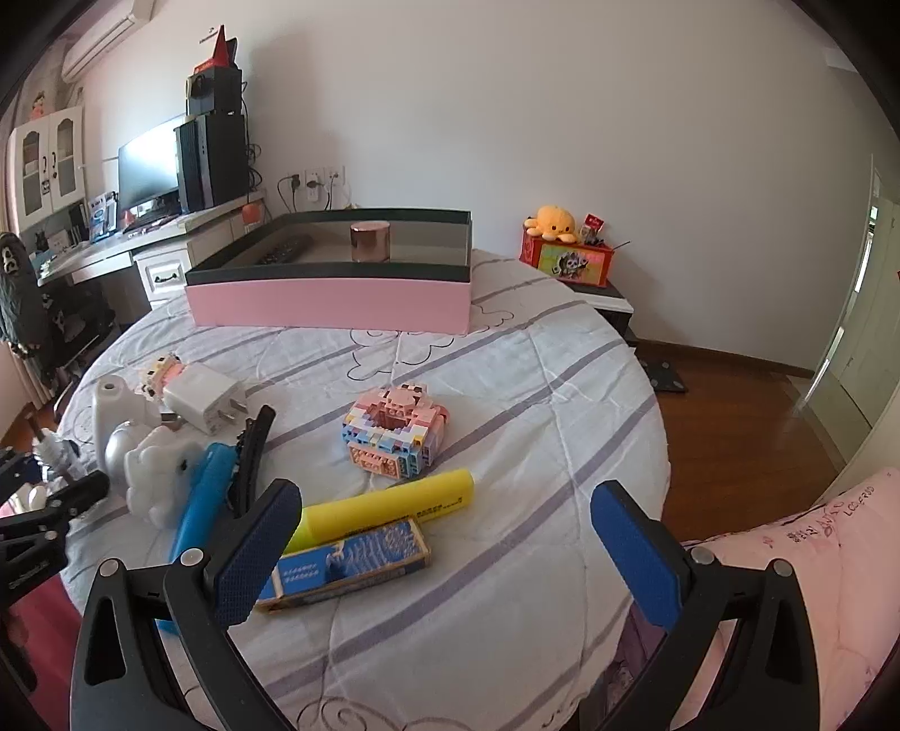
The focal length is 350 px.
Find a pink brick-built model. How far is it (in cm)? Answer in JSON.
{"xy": [392, 432], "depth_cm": 16.9}
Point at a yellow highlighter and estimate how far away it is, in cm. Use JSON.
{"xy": [436, 496], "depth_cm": 14.4}
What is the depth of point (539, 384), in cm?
23.3
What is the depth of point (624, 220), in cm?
122.5
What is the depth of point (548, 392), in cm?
22.7
